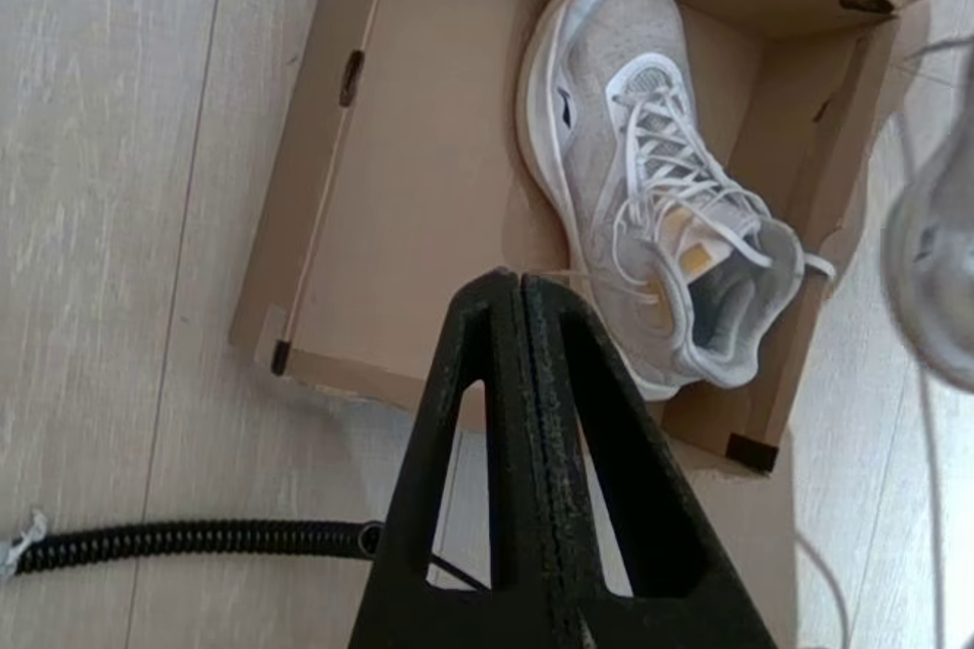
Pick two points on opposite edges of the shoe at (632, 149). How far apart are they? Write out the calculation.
Physical span ~ 26.3 cm
Edge pixels: (550, 3), (756, 369)
Apparent span = sqrt((756 - 550)**2 + (369 - 3)**2) = 420 px
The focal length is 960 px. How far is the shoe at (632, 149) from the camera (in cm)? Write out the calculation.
Depth = focal length * physical span / apparent span = 960 * 26.3 / 420 = 60.1 cm
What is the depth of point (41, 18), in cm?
52.6
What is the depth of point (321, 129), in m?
0.500
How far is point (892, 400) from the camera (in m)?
0.808
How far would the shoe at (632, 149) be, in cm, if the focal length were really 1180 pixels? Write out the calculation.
Depth = focal length * physical span / apparent span = 1180 * 26.3 / 420 = 73.9 cm
